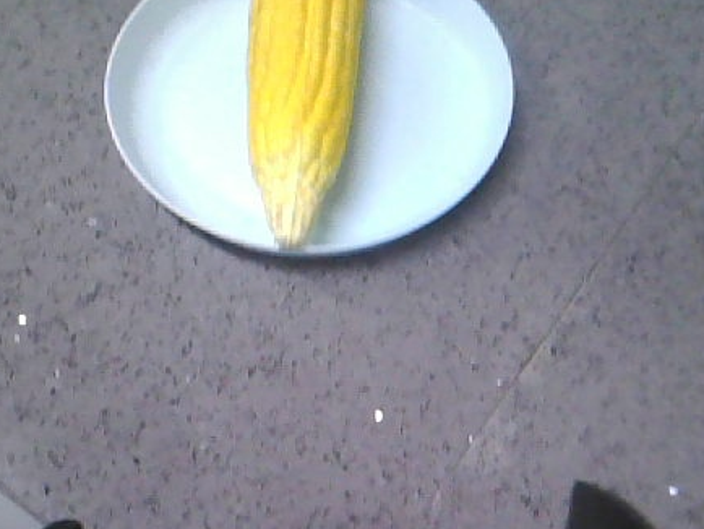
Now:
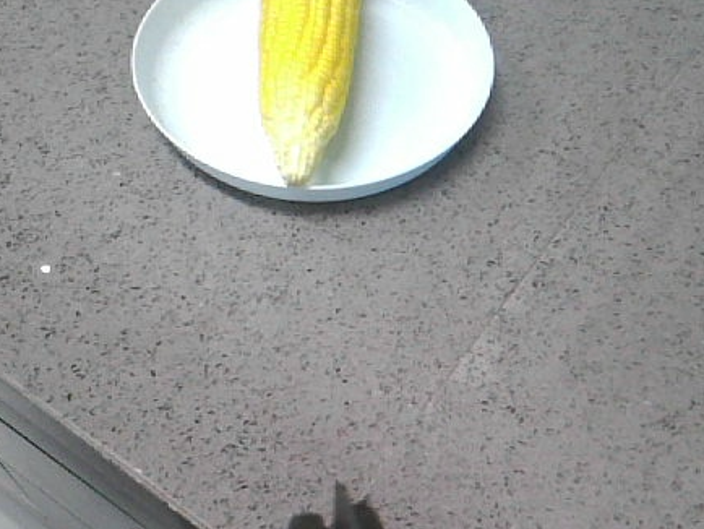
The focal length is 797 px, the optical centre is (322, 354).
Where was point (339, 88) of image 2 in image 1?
[338, 134]
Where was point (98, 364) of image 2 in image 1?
[76, 451]
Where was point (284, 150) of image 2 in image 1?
[277, 210]
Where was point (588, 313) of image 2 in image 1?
[611, 386]
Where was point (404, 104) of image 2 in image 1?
[411, 132]
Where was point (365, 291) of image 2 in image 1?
[368, 361]
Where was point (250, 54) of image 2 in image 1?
[239, 71]
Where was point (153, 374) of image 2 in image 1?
[137, 461]
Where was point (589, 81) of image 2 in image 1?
[617, 99]
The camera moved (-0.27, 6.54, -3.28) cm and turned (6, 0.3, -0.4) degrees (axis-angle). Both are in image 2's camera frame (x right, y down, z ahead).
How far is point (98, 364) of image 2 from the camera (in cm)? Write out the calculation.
In image 1: (76, 451)
Lens distortion: small
Corrected for the turn = (76, 451) rotated by (-6, -0.3, 0.4) degrees = (66, 536)
Parallax in y = 536 − 364 = 172 px
Pixels from centre = 536 − 354 = 182 px
Depth = (focal length × move down − pixels from centre × move ahead) / parallax = (797 × 6.54 − 182 × (-3.28)) / 172 = (5212.38 − (-596.96)) / 172 = 5809.34 / 172 = 33.8 cm
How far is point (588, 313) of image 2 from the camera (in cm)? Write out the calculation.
In image 1: (611, 386)
Lens distortion: small
Corrected for the turn = (611, 386) rotated by (-6, -0.3, 0.4) degrees = (609, 472)
Parallax in y = 472 − 313 = 159 px
Pixels from centre = 472 − 354 = 118 px
Depth = (focal length × move down − pixels from centre × move ahead) / parallax = (797 × 6.54 − 118 × (-3.28)) / 159 = (5212.38 − (-387.04)) / 159 = 5599.42 / 159 = 35.2 cm
